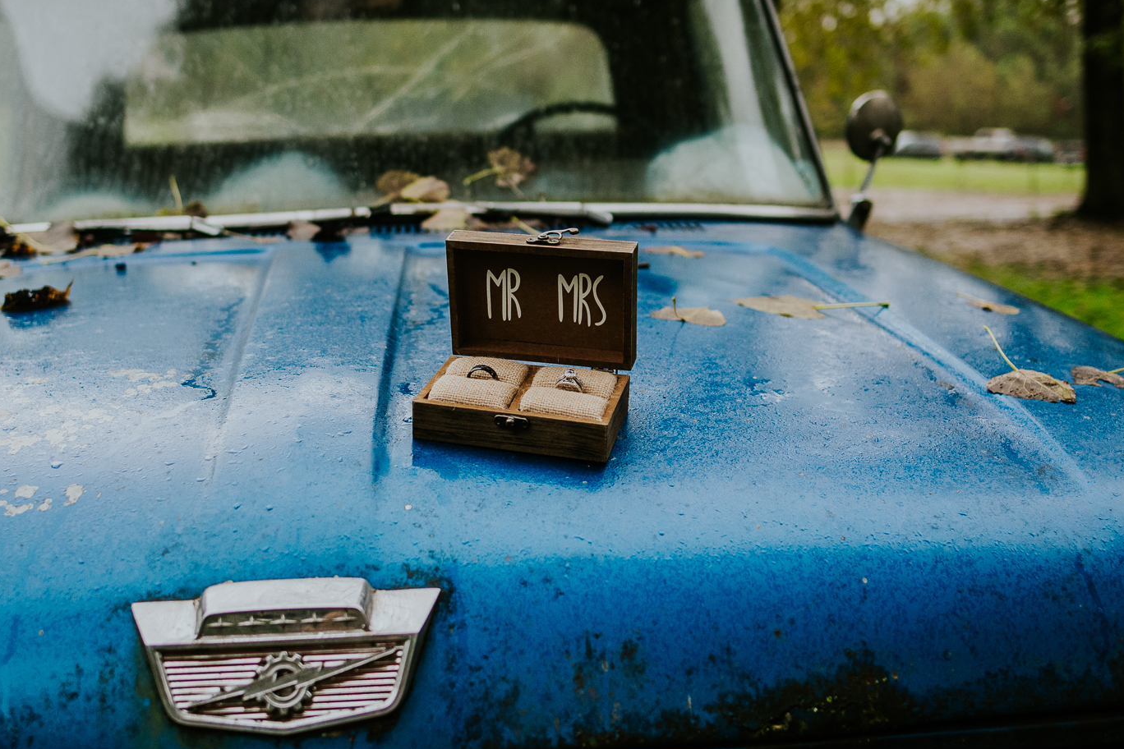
How far back from the lens is the windshield in millimetres? Leave out the unit. Answer: 2009
Q: distance between the wooden ring box near (x=536, y=335) and the windshield near (x=347, y=81) in millimetres? Leave out the unit. Answer: 817
Tell me how far into the scene the chrome badge sits, measured from the camera. Give it in millimetres. Leave out the unit. Answer: 1102
Distance between pixel (x=232, y=8) and the chrome badge near (x=286, y=653) please
Give it in millimetres. Leave out the unit. Answer: 1196
Which one's nearer, pixel (x=232, y=8) or pixel (x=318, y=516)? Answer: pixel (x=318, y=516)
camera to the wooden ring box longer than camera to pixel (x=383, y=578)? True or false? Answer: true
Estimate the camera's range to pixel (x=247, y=496). Give it in millimetres. Leave out the unit. Answer: 1185
Estimate the true distance between pixel (x=318, y=516) and pixel (x=247, y=496). Give it in millimetres. Leave out the unit. Answer: 64
